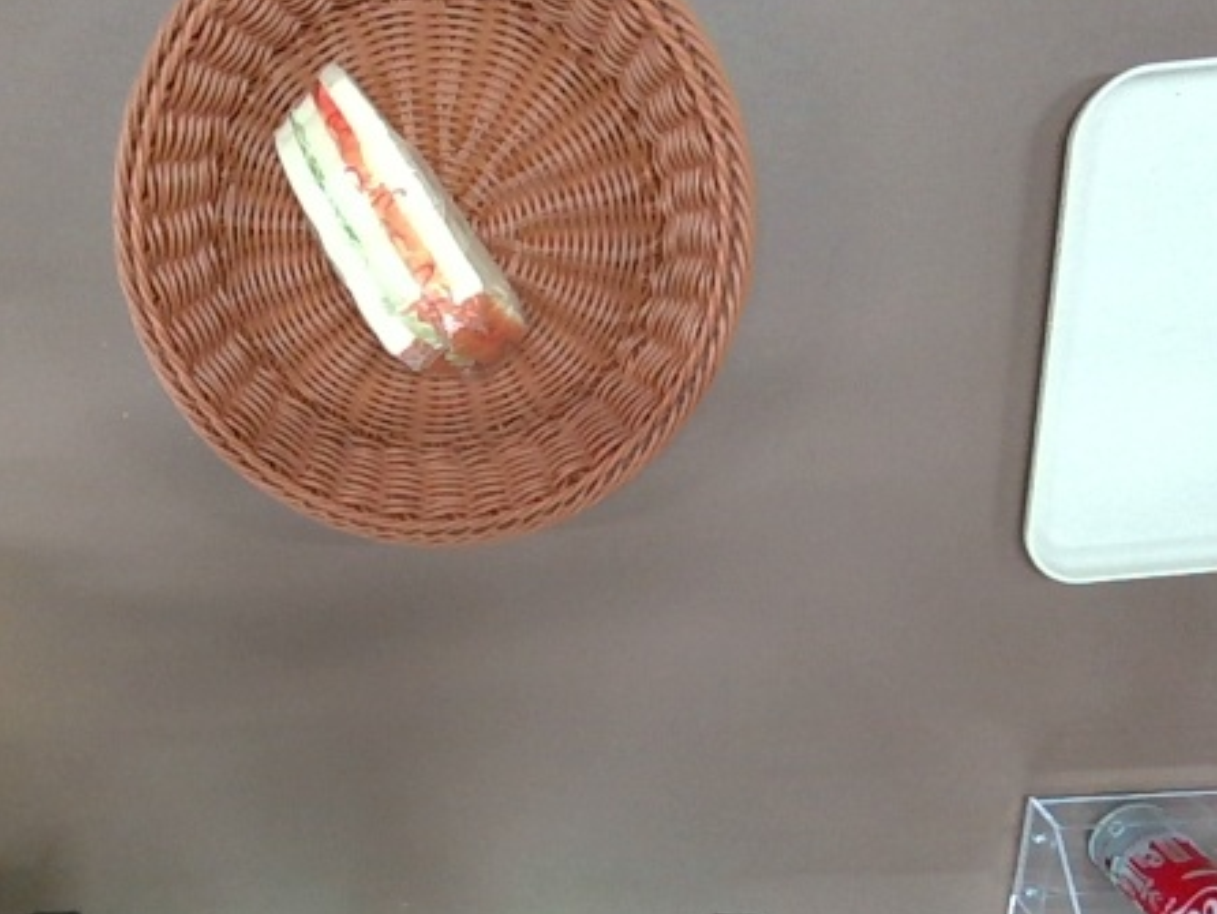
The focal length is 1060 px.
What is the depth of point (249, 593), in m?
0.61
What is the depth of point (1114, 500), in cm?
58.6
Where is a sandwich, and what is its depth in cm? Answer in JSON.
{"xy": [432, 293], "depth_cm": 42.5}
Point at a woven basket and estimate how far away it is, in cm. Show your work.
Position in the image: (547, 72)
Edges: (118, 233), (751, 233)
Size in the image = 751 − 118 = 633 px
True size ≈ 28.9 cm
Depth = focal length × true size / size in the image = 1060 × 28.9 / 633 = 48.4 cm
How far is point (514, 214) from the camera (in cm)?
51.7
